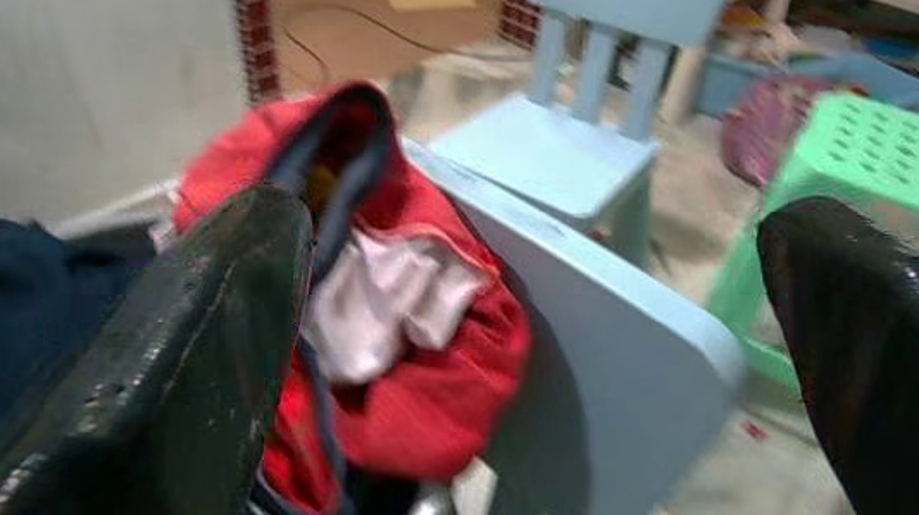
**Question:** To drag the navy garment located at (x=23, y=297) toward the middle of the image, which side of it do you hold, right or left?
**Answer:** right

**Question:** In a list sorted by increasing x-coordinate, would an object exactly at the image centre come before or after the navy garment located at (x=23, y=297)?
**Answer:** after

